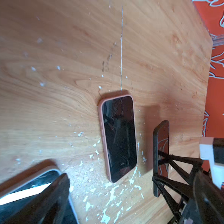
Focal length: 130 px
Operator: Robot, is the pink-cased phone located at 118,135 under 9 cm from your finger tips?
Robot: No.
